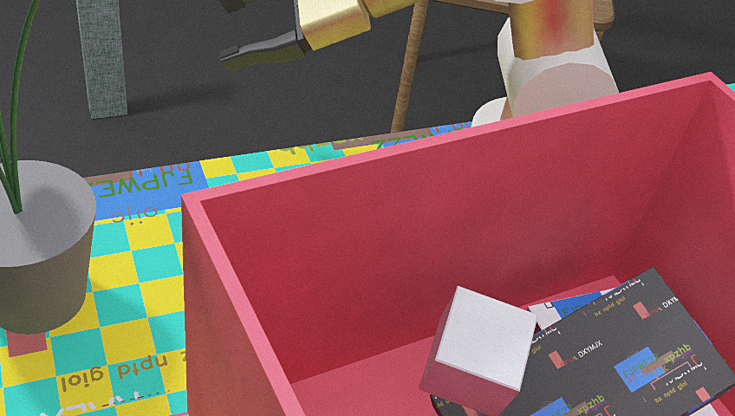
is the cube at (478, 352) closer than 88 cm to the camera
Yes
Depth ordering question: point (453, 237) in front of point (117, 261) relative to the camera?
Yes
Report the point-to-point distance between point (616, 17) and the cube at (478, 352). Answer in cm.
From point (616, 17) to the cube at (478, 352) it is 241.7 cm.
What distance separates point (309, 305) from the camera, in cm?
The camera sees point (309, 305) at a depth of 60.0 cm.
